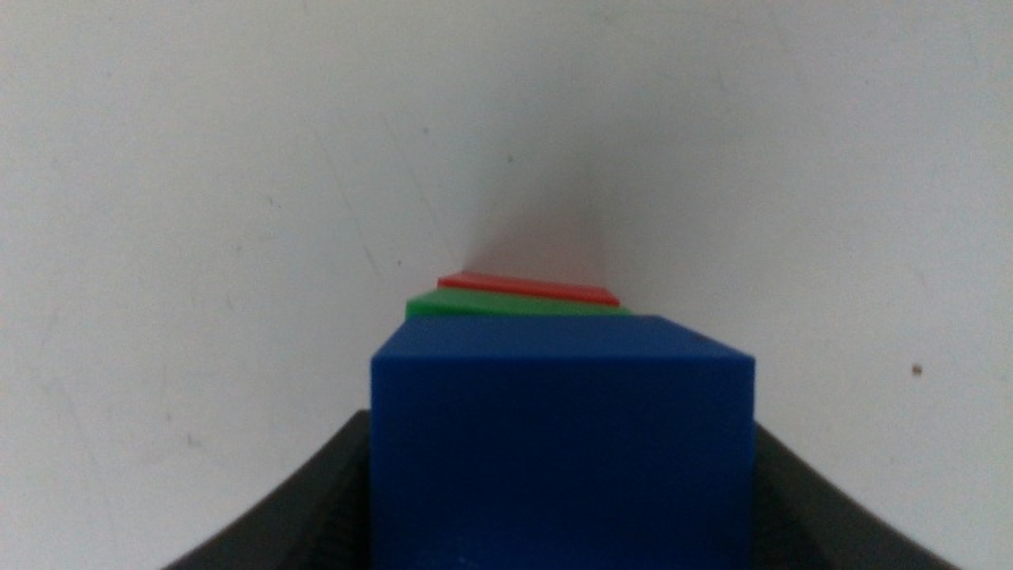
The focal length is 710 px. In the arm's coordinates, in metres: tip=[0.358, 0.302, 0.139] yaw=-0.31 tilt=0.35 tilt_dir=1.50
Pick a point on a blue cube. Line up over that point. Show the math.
Blue cube: at (562, 444)
Going straight down, the gripper lands at: (546, 474)
Error right in the picture ≈ 0.003 m
Error up in the picture ≈ 0.009 m
Picture right, in the arm's axes = (cos(yaw), sin(yaw)) = (cos(-0.31), sin(-0.31)) = (0.952, -0.305)
Picture up, in the arm's axes = (-sin(yaw), cos(yaw)) = (0.305, 0.952)
Move = error right × picture right + error up × picture up = 0.003 × (0.952, -0.305) + 0.009 × (0.305, 0.952) = (0.006, 0.008) m
Target = tip + move = (0.358, 0.302) + (0.006, 0.008) = (0.364, 0.310) m
Length of the move = √(0.006² + 0.008²) = 0.010 m
Lined up already (within 0.02 m)? 0.010 < 0.02, so yes
